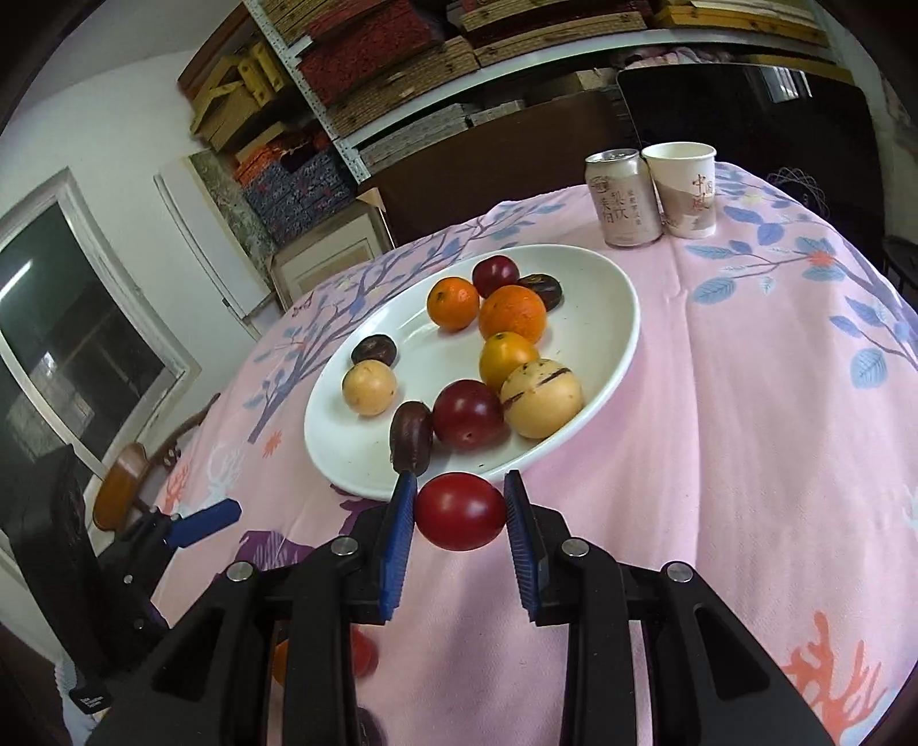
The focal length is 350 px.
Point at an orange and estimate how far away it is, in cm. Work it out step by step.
Position in the image: (454, 299)
Opposite edges: (439, 326), (467, 281)
Span in the image = √((467 - 439)² + (326 - 281)²) = 53 px
Physical span ≈ 4.3 cm
Distance = focal length · physical span / span in the image = 350 · 4.3 / 53 = 28.4 cm
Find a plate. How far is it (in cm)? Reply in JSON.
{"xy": [591, 335], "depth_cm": 22.2}
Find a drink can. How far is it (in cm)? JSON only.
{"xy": [619, 182], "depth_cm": 25.0}
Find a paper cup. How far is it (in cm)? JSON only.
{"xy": [680, 167], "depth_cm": 20.8}
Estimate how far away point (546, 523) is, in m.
0.088
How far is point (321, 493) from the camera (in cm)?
24.1
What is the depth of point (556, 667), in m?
0.107
